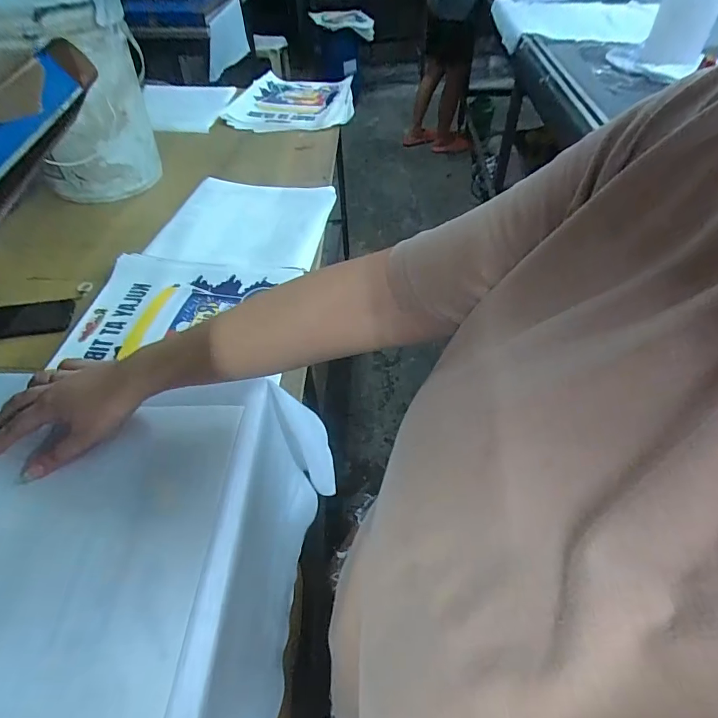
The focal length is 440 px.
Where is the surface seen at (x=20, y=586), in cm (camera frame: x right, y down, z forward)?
(-26.0, 17.4, 33.5)

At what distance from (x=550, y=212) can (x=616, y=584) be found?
7.00 inches

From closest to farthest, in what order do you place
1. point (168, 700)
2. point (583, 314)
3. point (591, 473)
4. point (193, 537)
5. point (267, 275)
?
1. point (591, 473)
2. point (583, 314)
3. point (168, 700)
4. point (193, 537)
5. point (267, 275)

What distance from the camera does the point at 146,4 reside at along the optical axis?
54.45 inches

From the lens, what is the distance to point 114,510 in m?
0.37

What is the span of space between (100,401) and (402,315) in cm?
27.2

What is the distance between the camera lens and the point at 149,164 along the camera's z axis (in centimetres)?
105.3

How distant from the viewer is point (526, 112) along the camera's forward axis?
7.183ft

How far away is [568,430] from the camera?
0.631 feet

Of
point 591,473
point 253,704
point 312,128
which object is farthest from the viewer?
point 312,128

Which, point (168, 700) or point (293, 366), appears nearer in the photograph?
point (168, 700)

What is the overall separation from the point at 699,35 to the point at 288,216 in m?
1.35

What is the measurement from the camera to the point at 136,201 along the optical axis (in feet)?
3.43

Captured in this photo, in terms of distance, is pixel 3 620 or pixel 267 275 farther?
pixel 267 275

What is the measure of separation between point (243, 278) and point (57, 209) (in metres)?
0.47

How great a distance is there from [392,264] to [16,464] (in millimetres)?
386

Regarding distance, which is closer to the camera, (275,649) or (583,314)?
(583,314)

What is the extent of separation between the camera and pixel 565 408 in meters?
0.20

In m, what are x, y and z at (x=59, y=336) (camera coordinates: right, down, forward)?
(-0.511, -0.038, 0.745)

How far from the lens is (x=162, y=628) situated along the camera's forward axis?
0.32m

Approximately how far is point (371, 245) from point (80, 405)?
2111 mm

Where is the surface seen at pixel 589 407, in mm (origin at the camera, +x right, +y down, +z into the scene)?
(99, 21, 188)

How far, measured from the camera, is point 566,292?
21.5cm
